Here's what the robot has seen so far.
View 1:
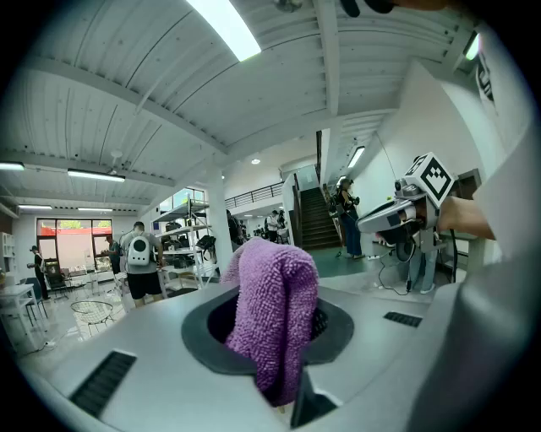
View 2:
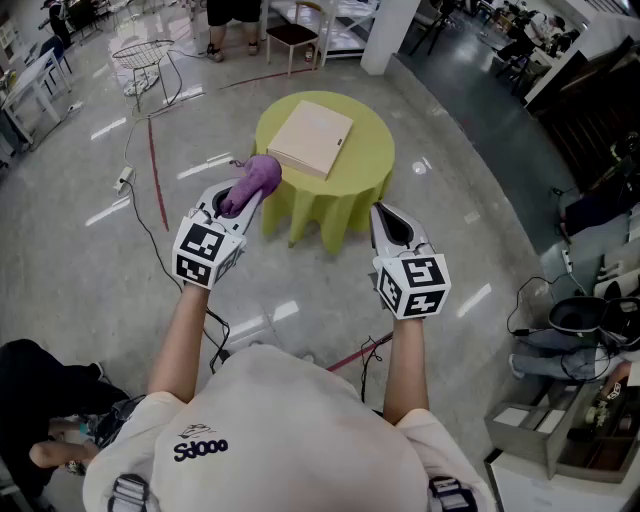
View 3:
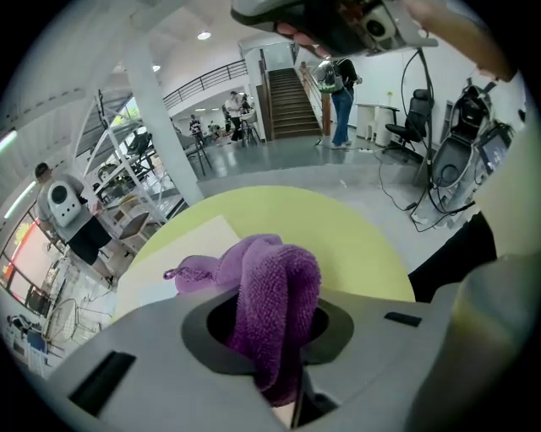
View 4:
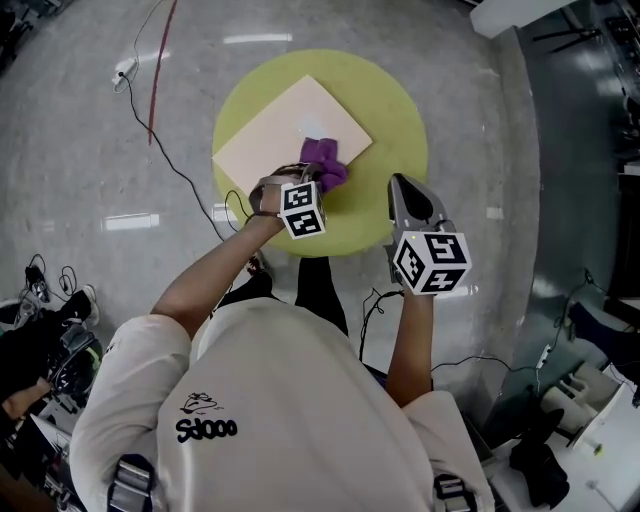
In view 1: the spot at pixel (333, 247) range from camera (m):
3.17
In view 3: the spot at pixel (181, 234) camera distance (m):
0.30
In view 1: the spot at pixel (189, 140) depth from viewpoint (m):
1.80
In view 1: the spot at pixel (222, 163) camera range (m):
2.31
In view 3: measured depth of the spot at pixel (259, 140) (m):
2.87
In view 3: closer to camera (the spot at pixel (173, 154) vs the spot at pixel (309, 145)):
spot at pixel (173, 154)
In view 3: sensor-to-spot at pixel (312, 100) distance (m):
2.78
